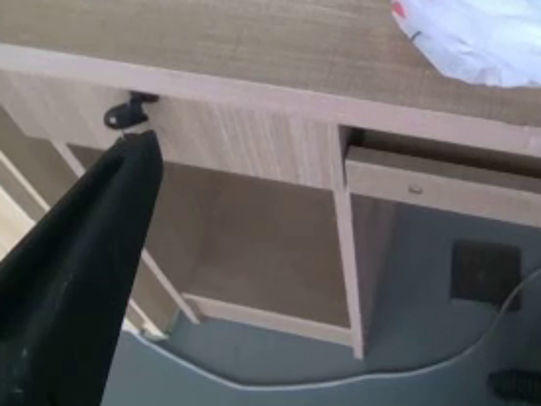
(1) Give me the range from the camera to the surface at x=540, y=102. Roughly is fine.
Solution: 37 cm
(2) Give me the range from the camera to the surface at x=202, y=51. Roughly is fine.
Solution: 42 cm
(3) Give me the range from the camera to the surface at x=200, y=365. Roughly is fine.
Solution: 106 cm
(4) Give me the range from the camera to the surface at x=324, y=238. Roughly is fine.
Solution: 100 cm
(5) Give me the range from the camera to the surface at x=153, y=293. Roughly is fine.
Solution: 99 cm
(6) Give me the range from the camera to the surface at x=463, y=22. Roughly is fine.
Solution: 33 cm
